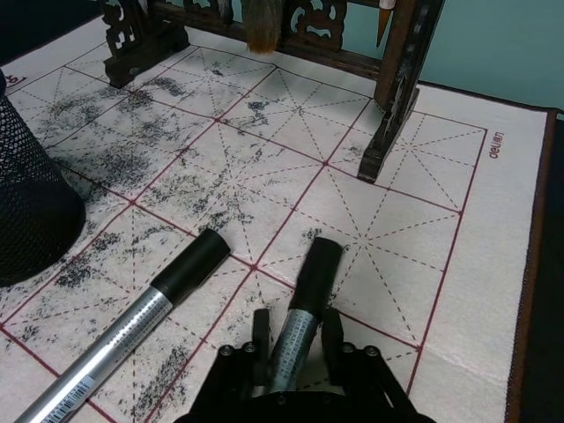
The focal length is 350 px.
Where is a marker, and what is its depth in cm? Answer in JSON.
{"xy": [189, 270], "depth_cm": 18.5}
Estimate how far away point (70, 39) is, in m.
0.38
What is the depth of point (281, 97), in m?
0.31
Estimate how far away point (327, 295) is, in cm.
17.9
